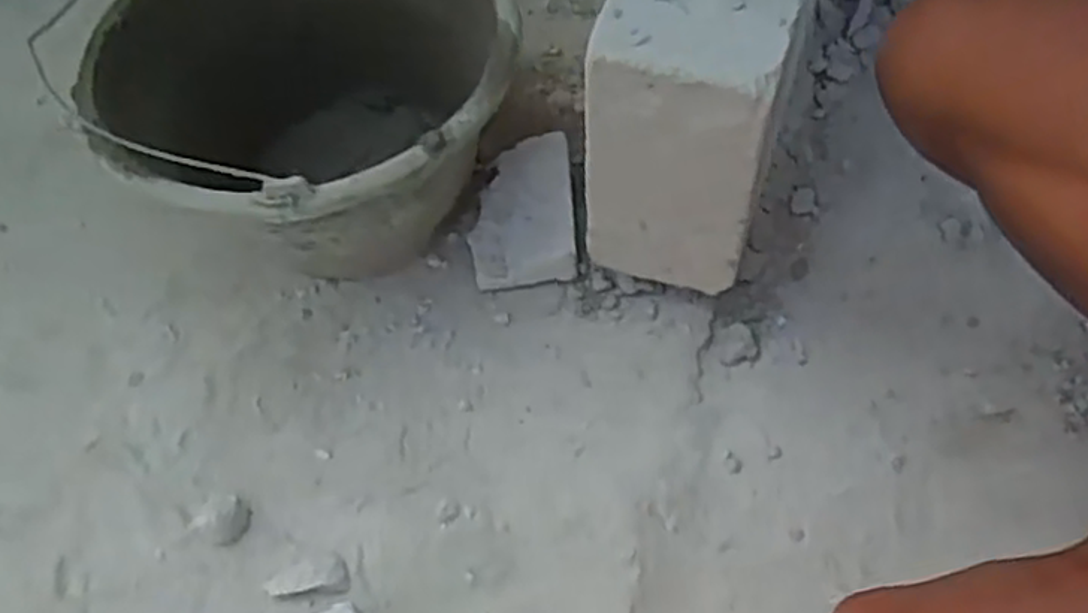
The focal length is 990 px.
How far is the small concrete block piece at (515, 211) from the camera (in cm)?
68.1
